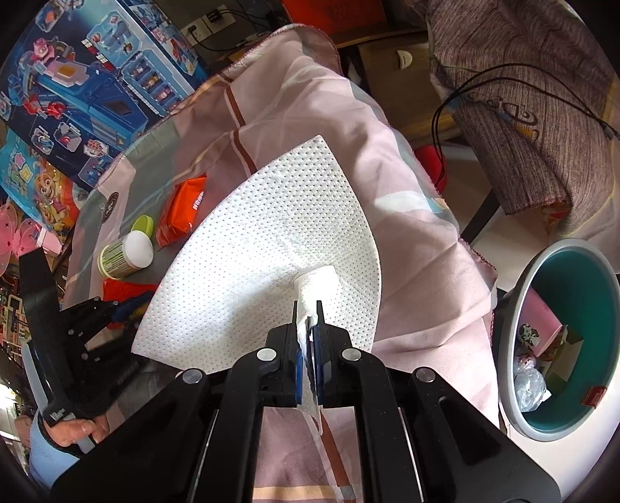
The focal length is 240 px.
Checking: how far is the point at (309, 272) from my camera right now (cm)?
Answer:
12.4 cm
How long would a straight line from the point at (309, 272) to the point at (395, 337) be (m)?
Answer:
0.061 m
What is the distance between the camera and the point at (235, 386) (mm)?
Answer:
60 mm
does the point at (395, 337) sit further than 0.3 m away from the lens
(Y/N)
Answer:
N
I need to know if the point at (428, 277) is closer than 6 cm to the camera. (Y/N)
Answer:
N
